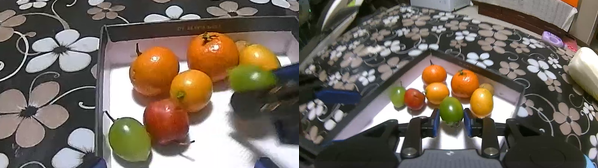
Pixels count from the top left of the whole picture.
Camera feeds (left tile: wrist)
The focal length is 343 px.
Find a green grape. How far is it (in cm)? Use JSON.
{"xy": [129, 138], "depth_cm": 21.6}
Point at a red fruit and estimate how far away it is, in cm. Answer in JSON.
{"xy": [166, 122], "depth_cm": 22.2}
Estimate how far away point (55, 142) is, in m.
0.238
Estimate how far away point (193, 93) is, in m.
0.242
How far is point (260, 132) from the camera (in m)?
0.251
